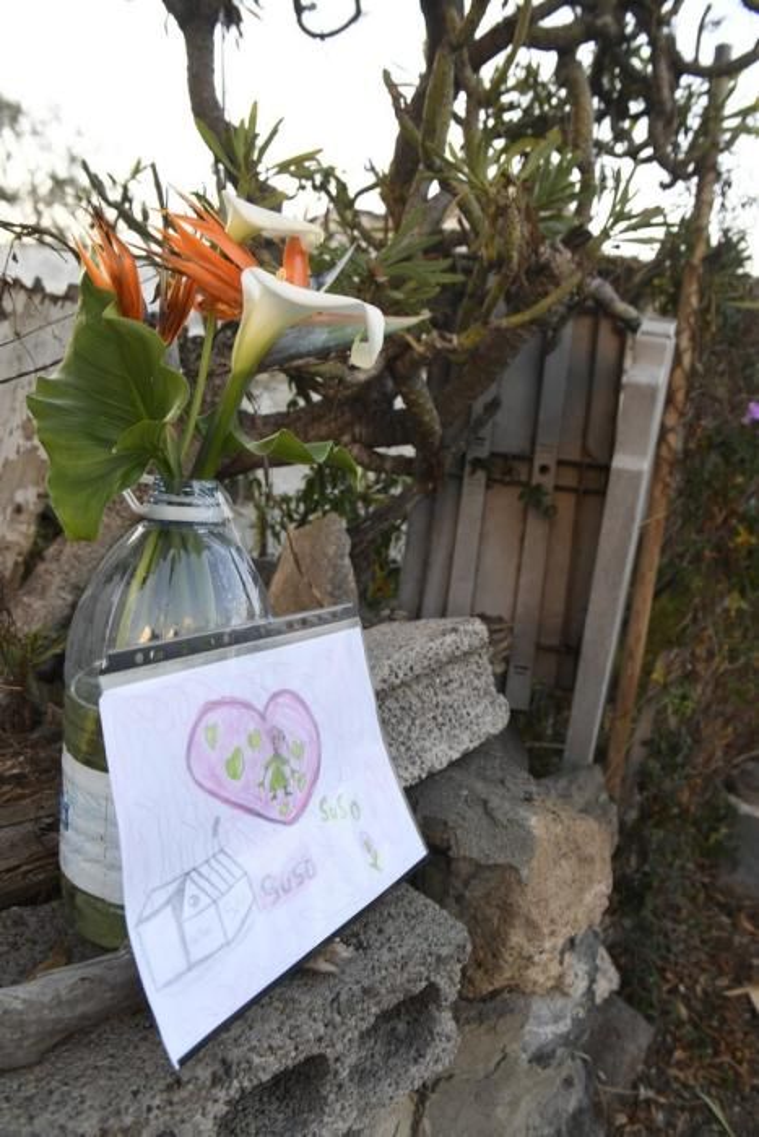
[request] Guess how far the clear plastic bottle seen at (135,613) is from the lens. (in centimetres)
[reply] 69.8cm.
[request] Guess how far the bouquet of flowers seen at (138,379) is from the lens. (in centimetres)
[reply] 66.4cm.
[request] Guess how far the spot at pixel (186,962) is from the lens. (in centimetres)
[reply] 60.6cm.
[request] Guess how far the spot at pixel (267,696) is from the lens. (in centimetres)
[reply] 69.0cm.
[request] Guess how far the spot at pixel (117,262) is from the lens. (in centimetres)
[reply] 67.0cm.
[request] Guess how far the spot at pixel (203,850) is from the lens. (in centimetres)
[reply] 63.7cm.
